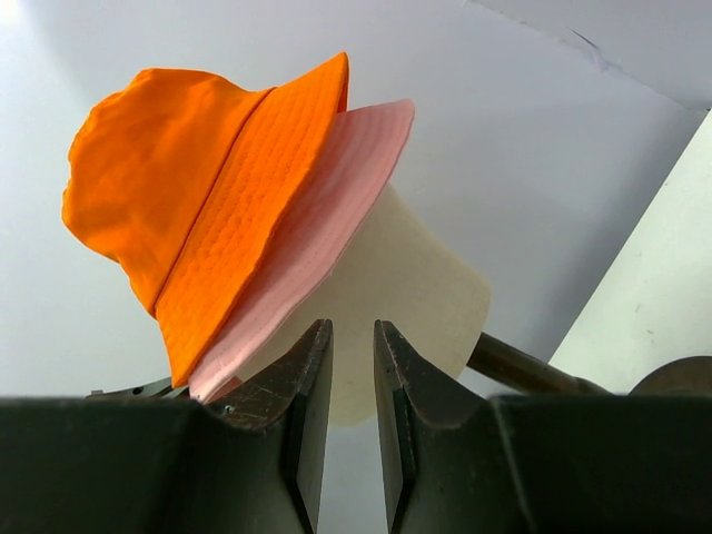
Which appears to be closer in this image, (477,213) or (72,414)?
(72,414)

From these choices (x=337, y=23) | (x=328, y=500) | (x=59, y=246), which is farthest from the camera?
(x=328, y=500)

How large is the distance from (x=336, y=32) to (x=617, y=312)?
0.493 metres

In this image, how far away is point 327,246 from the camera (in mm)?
233

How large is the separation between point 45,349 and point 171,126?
65.9 cm

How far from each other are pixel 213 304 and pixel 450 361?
0.149m

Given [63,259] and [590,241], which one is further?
[63,259]

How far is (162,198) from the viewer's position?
0.853ft

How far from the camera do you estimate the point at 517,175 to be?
593mm

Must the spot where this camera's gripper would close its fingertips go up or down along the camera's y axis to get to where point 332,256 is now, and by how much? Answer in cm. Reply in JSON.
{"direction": "up", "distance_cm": 2.4}

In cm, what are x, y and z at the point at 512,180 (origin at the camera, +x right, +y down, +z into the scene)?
(21.6, -11.6, 59.6)

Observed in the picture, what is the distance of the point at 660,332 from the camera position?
41.9cm

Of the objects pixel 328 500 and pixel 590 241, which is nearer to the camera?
pixel 590 241

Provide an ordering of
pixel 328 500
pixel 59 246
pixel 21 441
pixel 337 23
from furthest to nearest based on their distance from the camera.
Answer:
pixel 328 500
pixel 59 246
pixel 337 23
pixel 21 441

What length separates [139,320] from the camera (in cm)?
70.3

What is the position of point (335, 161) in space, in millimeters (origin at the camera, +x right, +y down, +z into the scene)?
(-11, -61, 258)

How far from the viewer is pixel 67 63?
616 mm

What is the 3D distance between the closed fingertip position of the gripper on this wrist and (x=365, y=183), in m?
0.116

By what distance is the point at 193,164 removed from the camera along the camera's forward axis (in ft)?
0.860

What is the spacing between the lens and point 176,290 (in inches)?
10.26

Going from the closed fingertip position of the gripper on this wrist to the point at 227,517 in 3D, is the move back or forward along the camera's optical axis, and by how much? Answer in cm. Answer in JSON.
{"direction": "back", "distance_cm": 10.4}

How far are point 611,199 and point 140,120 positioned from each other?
1.884 ft

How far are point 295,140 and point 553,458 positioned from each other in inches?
9.60

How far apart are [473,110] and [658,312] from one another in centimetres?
32.6

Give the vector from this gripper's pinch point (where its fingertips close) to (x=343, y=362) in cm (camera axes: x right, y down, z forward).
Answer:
(-0.4, 4.1, 12.0)

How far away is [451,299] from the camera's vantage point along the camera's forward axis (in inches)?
11.35

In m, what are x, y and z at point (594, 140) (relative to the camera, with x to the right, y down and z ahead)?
(0.317, -0.164, 0.571)
